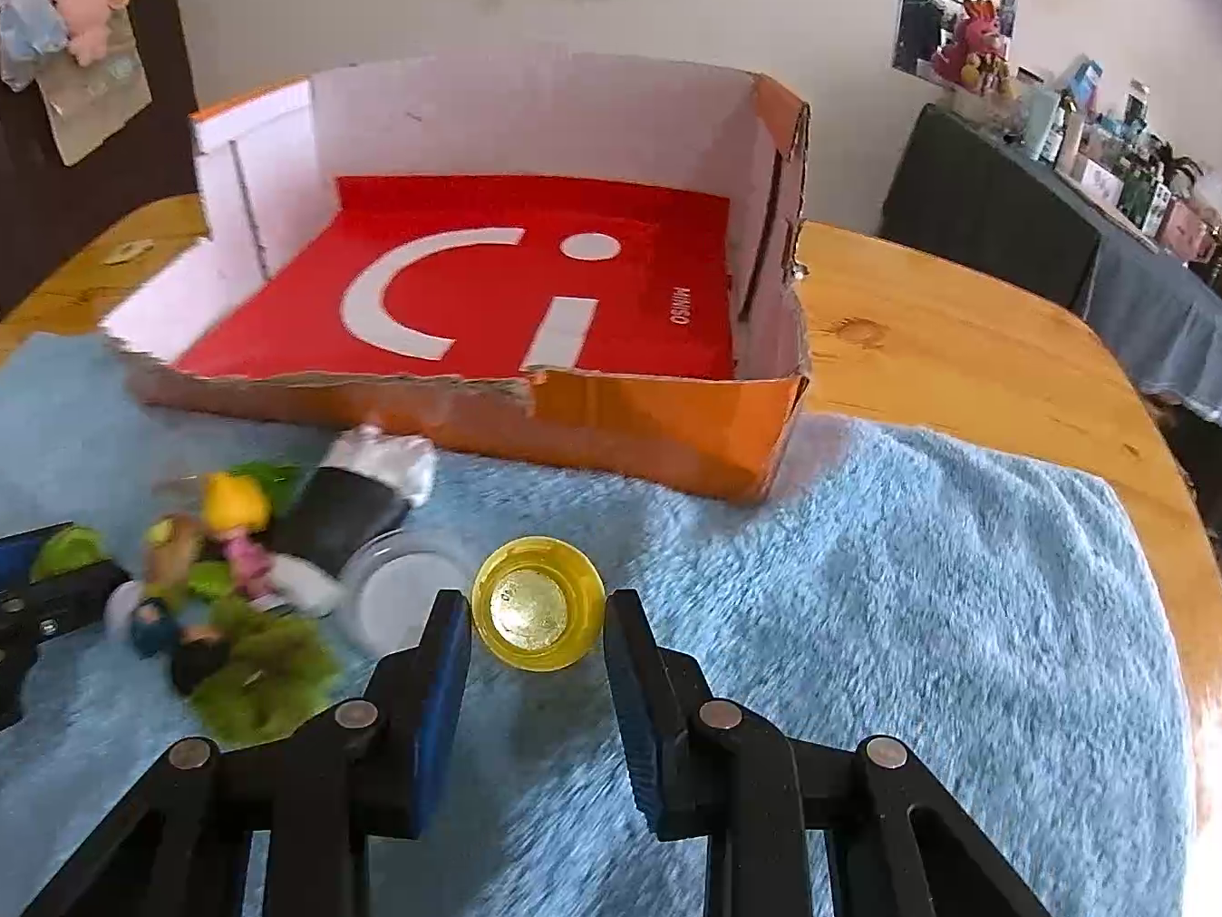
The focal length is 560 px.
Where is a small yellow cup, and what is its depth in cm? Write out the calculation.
Position in the image: (538, 601)
Edges: (537, 537), (537, 672)
Apparent size = 672 - 537 = 135 px
Actual size ~ 3.0 cm
Depth = focal length * actual size / apparent size = 560 * 3.0 / 135 = 12.4 cm
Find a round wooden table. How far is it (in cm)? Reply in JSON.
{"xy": [945, 358], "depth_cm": 24.1}
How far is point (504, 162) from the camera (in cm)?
30.1
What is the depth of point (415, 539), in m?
0.169
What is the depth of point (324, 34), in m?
0.967
